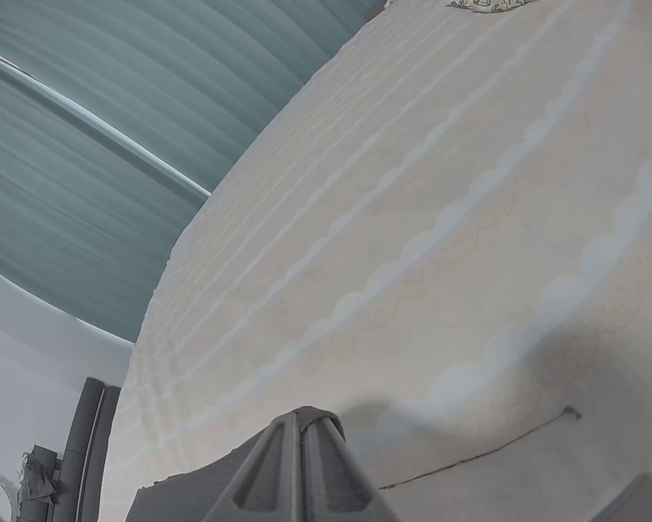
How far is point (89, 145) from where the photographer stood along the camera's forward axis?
0.983 m

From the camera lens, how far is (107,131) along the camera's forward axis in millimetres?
989

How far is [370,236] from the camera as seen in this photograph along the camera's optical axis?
180 mm

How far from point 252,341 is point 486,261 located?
0.187 metres

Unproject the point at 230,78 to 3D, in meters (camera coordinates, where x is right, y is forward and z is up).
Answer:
(-0.473, 1.110, 0.987)

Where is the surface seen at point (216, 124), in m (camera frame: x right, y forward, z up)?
(-0.580, 1.211, 0.769)

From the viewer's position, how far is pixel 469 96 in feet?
0.609

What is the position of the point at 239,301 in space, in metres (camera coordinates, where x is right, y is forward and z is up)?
(-0.097, 0.267, -0.045)

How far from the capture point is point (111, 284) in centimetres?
144.3

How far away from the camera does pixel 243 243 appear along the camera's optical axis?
0.361 meters

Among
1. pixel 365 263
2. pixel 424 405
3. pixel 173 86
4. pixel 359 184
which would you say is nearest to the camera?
pixel 424 405

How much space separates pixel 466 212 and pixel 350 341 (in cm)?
10.0

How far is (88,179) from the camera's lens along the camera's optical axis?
3.517 ft

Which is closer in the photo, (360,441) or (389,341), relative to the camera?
(360,441)

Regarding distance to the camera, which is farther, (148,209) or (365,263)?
(148,209)

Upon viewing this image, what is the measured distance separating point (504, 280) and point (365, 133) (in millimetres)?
239

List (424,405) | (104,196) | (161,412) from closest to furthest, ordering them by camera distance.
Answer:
(424,405), (161,412), (104,196)

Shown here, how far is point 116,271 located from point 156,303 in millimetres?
1184

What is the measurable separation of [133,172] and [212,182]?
19.21 inches

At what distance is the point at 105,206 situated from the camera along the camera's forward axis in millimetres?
1193

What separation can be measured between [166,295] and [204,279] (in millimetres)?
346

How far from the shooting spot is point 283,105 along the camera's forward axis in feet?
4.173

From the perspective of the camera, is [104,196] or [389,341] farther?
[104,196]
